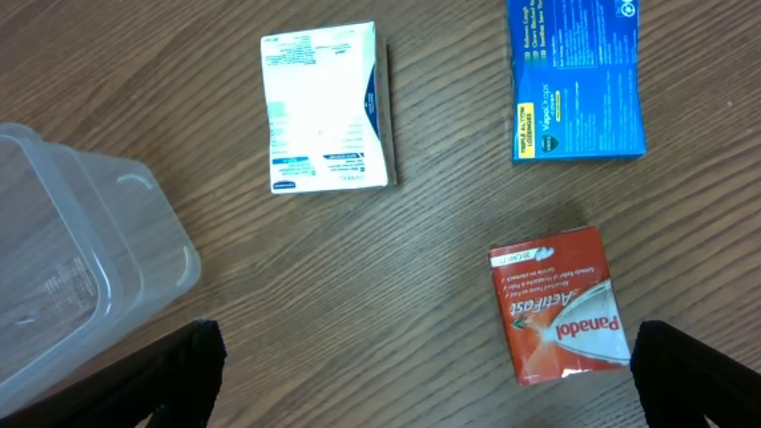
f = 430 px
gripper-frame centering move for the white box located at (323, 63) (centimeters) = 6.7 to the left, 2.7 up
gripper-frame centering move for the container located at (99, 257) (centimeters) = 17.7 to the left, 6.1 down
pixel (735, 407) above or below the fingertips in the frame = below
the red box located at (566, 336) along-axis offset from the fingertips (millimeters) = 133
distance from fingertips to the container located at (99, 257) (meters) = 0.225
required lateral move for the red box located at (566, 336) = right
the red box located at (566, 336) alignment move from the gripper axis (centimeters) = 8.9 to the right, 12.5 down
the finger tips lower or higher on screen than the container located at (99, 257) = lower
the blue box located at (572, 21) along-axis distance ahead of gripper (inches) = 8.7
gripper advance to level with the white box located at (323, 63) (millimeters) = 223
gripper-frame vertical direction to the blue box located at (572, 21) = up
